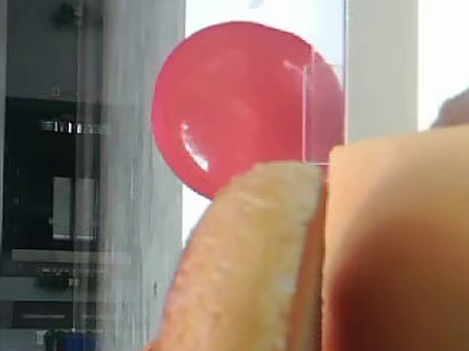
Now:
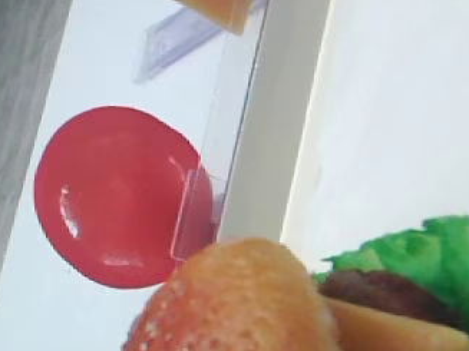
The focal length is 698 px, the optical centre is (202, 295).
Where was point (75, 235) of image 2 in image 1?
[205, 168]
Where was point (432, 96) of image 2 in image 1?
out of view
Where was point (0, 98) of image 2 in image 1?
hidden
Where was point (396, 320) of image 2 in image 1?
out of view
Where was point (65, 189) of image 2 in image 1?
[184, 125]
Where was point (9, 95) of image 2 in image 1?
hidden
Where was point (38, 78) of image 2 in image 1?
hidden
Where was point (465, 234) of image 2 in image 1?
out of view
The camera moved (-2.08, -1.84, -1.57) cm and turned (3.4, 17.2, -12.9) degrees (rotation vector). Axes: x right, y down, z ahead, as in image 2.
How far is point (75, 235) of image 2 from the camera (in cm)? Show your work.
Same point in image 1: (205, 168)
Lens distortion: small
With the camera's turn undone = (205, 168) rotated by (-3.4, -17.2, 12.9) degrees = (17, 186)
Shift in x = 17 - 75 = -58 px
Pixels from centre = 17 - 202 = -185 px
Depth = (focal length * move right - pixels from centre * move ahead) / shift = (698 * (-2.08) - (-185) * (-1.57)) / (-58) = (-1451.84 - 290.45) / (-58) = -1742.29 / (-58) = 30.0 cm
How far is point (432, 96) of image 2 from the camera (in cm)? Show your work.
Same point in image 1: out of view, so can't triangulate
Depth: about 22.7 cm
